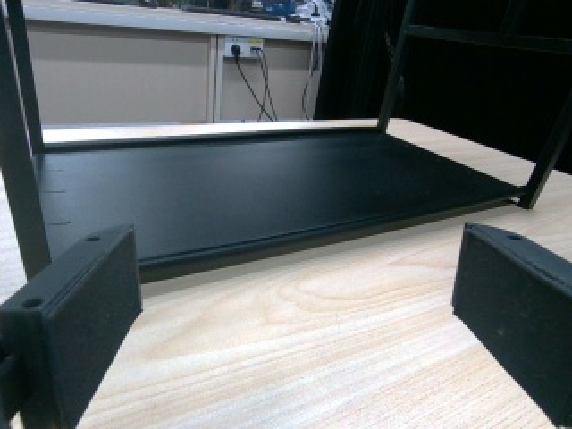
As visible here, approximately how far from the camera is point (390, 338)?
6.76 inches

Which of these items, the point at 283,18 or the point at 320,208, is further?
the point at 283,18

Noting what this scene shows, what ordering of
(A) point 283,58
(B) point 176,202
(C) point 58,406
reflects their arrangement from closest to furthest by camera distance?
1. (C) point 58,406
2. (B) point 176,202
3. (A) point 283,58

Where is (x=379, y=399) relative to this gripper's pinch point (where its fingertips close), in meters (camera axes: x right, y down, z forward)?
(0.030, 0.060, 0.028)

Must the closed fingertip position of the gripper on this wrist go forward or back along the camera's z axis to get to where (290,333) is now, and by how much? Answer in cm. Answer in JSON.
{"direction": "forward", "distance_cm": 5.3}

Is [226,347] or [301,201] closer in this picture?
[226,347]

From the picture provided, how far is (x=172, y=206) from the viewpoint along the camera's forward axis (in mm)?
235

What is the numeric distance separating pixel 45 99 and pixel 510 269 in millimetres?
1475

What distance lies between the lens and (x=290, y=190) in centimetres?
28.1

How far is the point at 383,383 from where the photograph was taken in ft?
0.49

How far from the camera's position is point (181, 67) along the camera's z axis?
1381mm

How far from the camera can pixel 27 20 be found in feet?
3.64

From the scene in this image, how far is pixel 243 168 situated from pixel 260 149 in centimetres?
5.5

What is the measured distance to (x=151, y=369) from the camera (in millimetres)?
140

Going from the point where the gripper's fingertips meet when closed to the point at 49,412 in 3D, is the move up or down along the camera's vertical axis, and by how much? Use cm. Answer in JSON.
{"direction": "down", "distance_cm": 2.4}

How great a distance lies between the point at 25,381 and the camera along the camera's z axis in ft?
0.19

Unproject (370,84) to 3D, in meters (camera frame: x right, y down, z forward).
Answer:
(0.288, -0.442, 1.341)

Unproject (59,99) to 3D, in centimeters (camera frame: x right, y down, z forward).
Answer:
(-75.3, -38.4, 124.9)

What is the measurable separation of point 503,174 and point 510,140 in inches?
29.81

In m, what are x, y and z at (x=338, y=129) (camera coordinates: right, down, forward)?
(0.061, -0.099, 0.457)

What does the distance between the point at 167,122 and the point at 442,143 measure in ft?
3.87

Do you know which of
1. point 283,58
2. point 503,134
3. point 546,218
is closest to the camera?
point 546,218

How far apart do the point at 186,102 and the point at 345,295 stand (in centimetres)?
139.7

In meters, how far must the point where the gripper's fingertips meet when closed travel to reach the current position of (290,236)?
0.11

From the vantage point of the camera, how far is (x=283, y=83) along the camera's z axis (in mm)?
1614

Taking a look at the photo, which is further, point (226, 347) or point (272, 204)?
point (272, 204)
